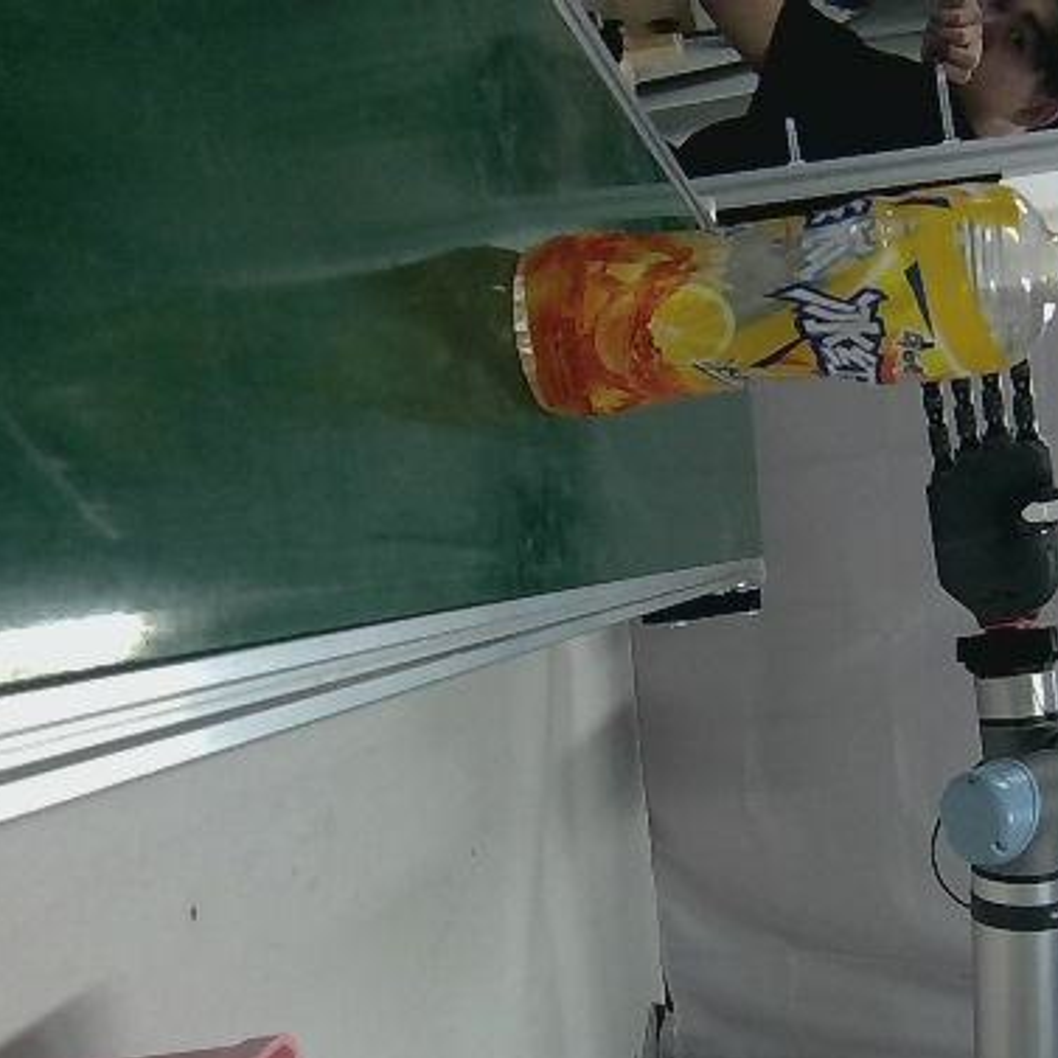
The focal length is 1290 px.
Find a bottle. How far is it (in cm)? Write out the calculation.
Pixel: (935, 282)
Opposite edges: (815, 214), (836, 376)
Size in pixels = sqrt((836 - 815)**2 + (376 - 214)**2) = 163 px
Real size ~ 5.6 cm
Distance = focal length * real size / size in pixels = 1290 * 5.6 / 163 = 44.3 cm
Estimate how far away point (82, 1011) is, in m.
0.511
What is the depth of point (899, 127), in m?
1.468
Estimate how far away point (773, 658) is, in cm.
149.4
